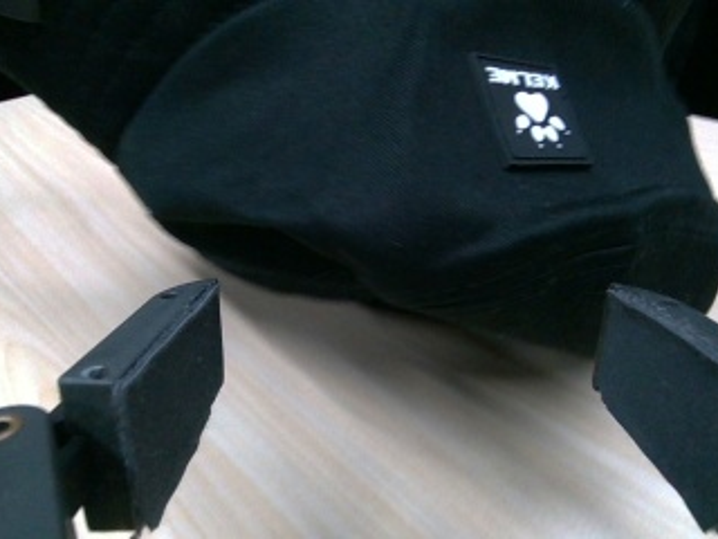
The estimated depth of the spot at pixel <70, 443> from the camera is 2.4 in.
Depth-wise, the spot at pixel <30, 266> exceeds the spot at pixel <396, 311> by 1.6 in.
Measured from the camera, the farther of the spot at pixel <604, 448> and the spot at pixel <25, 158> is the spot at pixel <25, 158>.
For the spot at pixel <34, 297> versus the spot at pixel <642, 468>, the deeper object is the spot at pixel <34, 297>.
